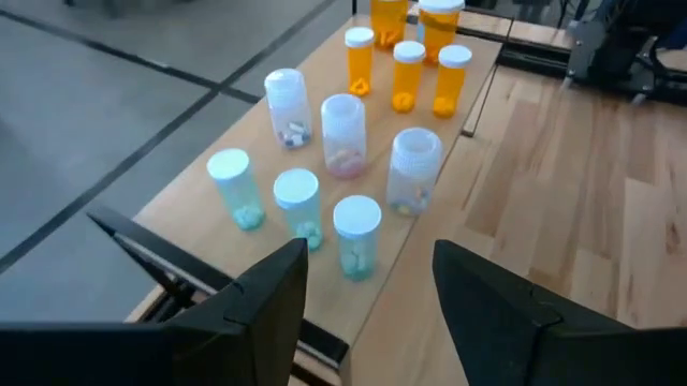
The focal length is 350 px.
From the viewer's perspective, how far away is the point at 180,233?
0.260 metres

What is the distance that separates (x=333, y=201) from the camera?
0.275m

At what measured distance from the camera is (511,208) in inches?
17.35

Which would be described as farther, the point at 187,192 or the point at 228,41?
the point at 228,41

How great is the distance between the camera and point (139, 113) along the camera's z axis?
1909 mm

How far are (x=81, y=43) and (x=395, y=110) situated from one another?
302.2 cm

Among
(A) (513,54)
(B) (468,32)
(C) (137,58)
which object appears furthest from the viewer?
(C) (137,58)

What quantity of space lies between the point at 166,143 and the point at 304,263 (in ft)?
6.220

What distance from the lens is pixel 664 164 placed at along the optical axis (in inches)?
18.76

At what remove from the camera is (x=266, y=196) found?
28.0 cm

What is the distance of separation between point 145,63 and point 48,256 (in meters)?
1.419

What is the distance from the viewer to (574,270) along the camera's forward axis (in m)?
0.385

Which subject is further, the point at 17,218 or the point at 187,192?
the point at 17,218

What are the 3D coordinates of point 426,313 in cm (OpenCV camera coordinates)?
(8.5, 12.4, 36.4)

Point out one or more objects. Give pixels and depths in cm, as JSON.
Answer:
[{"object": "shelf", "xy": [369, 311], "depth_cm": 22.1}]

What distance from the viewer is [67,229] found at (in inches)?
56.12

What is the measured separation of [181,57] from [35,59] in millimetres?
1010

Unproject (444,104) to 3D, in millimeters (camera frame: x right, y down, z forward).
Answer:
(93, -86, 325)
